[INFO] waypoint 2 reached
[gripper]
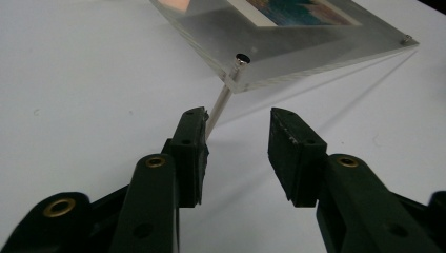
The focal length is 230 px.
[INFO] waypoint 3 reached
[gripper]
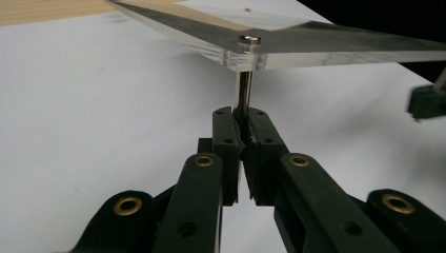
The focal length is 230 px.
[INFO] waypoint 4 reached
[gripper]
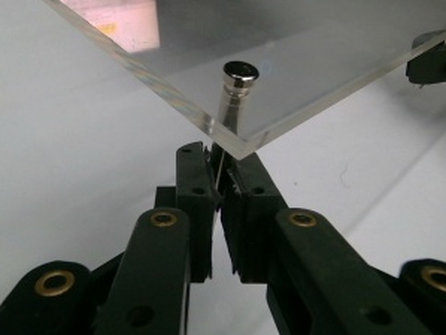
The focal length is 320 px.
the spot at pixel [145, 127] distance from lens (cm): 16
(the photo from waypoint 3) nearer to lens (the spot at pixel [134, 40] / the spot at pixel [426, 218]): spot at pixel [426, 218]
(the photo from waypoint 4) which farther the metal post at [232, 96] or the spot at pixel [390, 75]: spot at pixel [390, 75]
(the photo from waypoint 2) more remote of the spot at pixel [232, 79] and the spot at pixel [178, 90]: spot at pixel [178, 90]
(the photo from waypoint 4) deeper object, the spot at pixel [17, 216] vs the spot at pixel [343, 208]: spot at pixel [343, 208]
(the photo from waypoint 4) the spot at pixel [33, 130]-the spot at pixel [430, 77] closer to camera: spot at pixel [33, 130]
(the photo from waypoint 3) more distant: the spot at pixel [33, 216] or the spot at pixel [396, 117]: spot at pixel [396, 117]
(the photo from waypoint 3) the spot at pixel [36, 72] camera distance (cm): 23
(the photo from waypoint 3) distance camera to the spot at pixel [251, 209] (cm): 19
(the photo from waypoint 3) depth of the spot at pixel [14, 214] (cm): 15
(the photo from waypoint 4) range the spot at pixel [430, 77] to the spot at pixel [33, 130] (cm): 24
